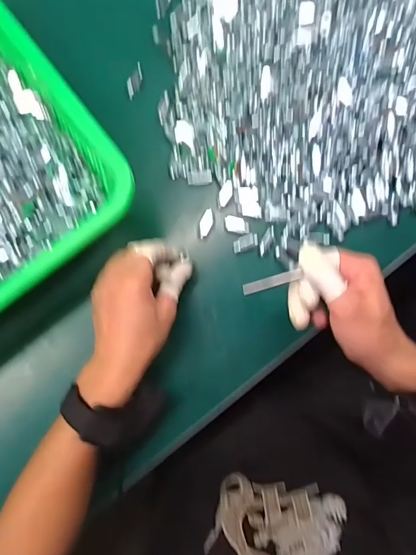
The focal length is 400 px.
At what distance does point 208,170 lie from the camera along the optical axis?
43.6cm

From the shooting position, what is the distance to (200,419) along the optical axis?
0.430m

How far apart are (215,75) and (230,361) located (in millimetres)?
309

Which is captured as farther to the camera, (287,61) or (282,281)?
(287,61)

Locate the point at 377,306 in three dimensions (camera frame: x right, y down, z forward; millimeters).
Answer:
(129, 22, 300)

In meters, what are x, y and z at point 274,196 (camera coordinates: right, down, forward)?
(0.071, -0.086, 0.423)

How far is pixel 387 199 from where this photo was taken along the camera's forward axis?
0.425m

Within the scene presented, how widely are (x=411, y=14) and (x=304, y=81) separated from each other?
0.146m

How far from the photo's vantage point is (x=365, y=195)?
0.427 m

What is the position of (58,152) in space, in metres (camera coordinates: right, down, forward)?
(-0.151, -0.127, 0.400)

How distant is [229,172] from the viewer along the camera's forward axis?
427 mm

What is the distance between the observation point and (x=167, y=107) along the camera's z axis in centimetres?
44.2

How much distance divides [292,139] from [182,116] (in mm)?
124

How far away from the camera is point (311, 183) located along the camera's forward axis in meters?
0.418

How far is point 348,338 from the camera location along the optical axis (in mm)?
312

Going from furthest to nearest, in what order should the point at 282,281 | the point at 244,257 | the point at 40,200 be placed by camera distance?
the point at 244,257 → the point at 40,200 → the point at 282,281

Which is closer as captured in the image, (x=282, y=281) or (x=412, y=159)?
(x=282, y=281)

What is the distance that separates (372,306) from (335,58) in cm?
27.8

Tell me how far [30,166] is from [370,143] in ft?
1.140

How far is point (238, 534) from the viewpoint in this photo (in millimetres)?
319

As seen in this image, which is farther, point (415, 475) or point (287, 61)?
point (415, 475)

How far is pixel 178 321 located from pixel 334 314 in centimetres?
19.5

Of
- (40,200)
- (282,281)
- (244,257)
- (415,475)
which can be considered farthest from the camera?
(415,475)
